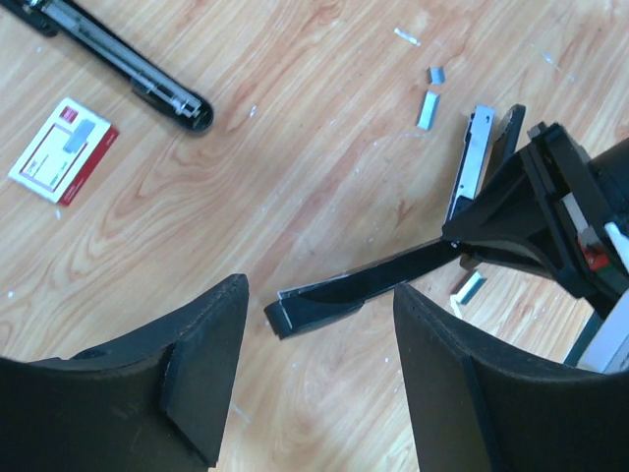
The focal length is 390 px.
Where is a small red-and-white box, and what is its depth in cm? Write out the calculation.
Location: (75, 138)
Endpoints: (36, 192), (92, 113)
Span in pixels = √((92 − 36)² + (192 − 113)²) = 97 px
Real span ≈ 6.8 cm
Distance = focal length × real span / span in pixels = 390 × 6.8 / 97 = 27.3 cm
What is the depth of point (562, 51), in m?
0.371
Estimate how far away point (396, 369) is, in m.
0.317
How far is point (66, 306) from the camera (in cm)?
27.6
